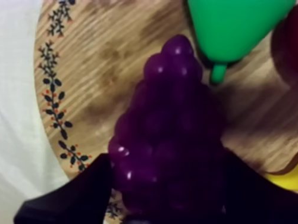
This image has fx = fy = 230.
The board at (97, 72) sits 172 mm from the camera.
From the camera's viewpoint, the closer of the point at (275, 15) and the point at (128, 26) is the point at (275, 15).
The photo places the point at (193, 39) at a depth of 146 mm.
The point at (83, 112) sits 180 mm from the camera.
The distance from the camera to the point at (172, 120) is 113 mm.
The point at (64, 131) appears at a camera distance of 187 mm.
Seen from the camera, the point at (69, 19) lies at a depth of 166 mm.
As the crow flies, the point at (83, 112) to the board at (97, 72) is 35 mm.
